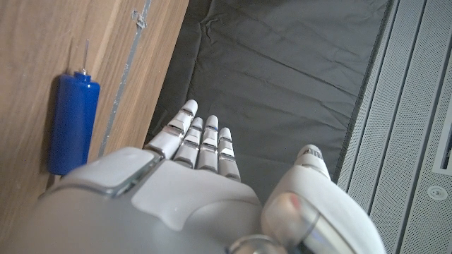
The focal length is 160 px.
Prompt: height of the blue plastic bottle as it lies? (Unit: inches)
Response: around 1.3 in

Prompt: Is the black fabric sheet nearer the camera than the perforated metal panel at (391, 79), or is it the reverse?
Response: the black fabric sheet

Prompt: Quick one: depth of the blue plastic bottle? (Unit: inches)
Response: around 6.6 in

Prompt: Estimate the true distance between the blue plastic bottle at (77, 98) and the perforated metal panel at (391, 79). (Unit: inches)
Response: around 70.7 in

